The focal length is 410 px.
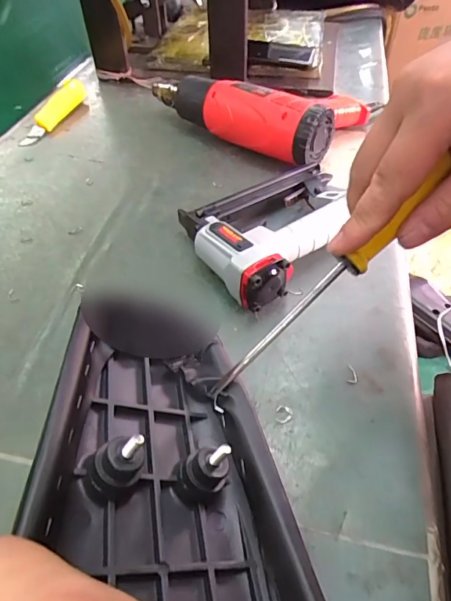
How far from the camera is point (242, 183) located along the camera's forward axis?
50.0 centimetres

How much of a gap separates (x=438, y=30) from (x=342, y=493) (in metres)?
2.180

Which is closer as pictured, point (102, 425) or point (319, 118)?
point (102, 425)

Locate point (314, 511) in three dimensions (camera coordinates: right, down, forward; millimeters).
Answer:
(56, 132, 257)

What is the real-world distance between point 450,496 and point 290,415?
16.6 centimetres

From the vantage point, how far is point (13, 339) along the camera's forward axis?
343 millimetres

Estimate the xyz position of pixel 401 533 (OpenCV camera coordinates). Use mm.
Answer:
(108, 143, 253)

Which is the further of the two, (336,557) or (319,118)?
(319,118)

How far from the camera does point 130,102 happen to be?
662mm

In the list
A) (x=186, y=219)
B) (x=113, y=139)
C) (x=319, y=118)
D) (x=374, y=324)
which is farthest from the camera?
(x=113, y=139)

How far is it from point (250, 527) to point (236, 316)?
0.573 ft

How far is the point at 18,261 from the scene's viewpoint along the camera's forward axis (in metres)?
0.409

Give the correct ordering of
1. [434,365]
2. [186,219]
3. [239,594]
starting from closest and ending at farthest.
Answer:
[239,594], [186,219], [434,365]

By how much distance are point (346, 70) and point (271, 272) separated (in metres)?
0.595

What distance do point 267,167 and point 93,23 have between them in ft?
1.354

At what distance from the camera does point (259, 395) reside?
0.309 meters

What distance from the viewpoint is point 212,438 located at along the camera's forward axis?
259 millimetres

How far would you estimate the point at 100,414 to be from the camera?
0.760 ft

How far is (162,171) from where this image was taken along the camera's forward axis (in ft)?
1.708

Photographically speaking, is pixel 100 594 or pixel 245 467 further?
pixel 245 467

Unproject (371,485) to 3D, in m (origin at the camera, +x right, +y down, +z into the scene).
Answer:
(0.095, 0.121, 0.270)

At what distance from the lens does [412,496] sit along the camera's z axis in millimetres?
267
